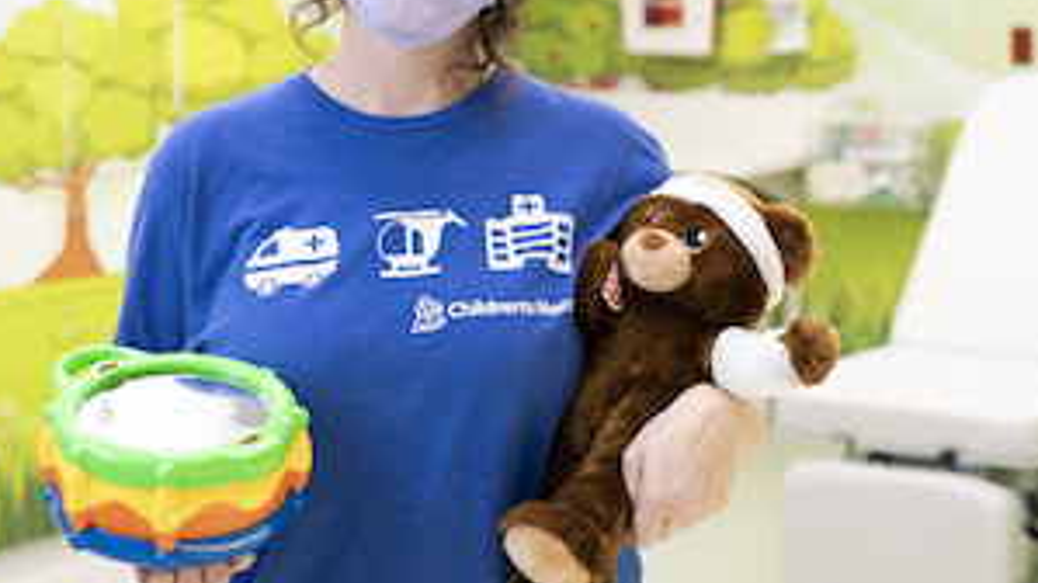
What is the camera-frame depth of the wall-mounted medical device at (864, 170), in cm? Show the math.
Opposite edges: (811, 158), (940, 166)
Actual size parallel to the image plane ≈ 37.5 cm
Size in the image = √((940 − 811)² + (166 − 158)²) = 129 px
Focal length ≈ 2030 px
Distance from the camera = focal length × actual size / size in the image = 2030 × 37.5 / 129 = 590.1 cm
